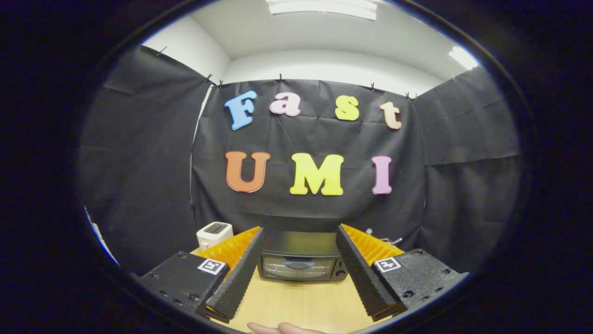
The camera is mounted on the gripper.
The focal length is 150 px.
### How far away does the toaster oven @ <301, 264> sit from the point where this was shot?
405 millimeters.

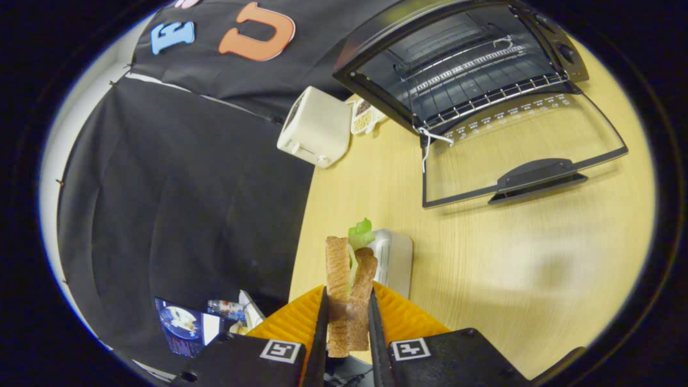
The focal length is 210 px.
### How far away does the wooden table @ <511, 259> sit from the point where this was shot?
156 millimeters.

